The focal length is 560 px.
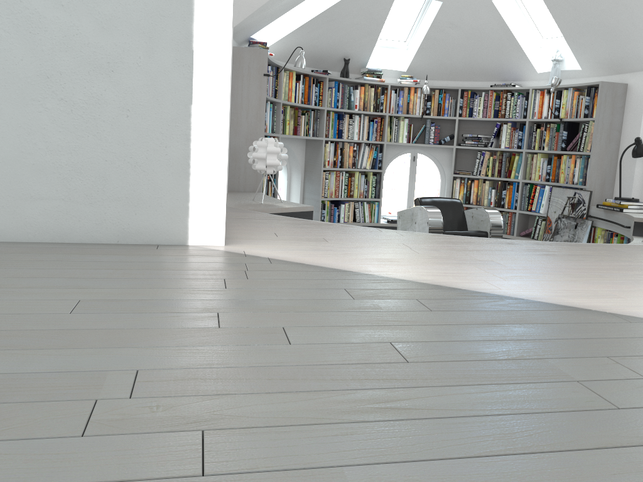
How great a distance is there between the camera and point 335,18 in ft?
20.9

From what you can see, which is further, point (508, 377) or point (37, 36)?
point (37, 36)

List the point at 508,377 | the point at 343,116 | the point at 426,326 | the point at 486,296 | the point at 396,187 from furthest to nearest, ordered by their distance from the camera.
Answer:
the point at 396,187 → the point at 343,116 → the point at 486,296 → the point at 426,326 → the point at 508,377

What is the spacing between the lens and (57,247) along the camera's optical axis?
2.33m

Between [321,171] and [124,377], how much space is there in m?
6.09

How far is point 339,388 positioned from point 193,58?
178cm

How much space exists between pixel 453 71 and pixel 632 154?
265 centimetres

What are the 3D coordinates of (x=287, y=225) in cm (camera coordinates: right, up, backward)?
(-21, -1, -334)

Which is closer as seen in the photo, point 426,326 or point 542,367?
point 542,367

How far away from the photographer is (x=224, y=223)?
257 cm

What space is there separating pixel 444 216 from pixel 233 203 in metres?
2.46

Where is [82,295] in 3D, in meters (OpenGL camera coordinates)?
(-0.71, -0.21, -1.66)

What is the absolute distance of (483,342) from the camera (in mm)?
1457

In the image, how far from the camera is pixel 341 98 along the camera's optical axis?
283 inches

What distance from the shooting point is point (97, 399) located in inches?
40.4

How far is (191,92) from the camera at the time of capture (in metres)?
2.45

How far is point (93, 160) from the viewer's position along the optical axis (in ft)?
7.92

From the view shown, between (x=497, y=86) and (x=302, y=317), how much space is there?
6392 mm

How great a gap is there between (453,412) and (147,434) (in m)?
0.56

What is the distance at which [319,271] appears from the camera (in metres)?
2.18

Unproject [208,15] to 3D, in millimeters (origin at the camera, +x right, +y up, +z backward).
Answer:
(-490, 910, -2422)

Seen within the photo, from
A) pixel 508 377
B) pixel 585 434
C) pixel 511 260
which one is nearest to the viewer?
pixel 585 434
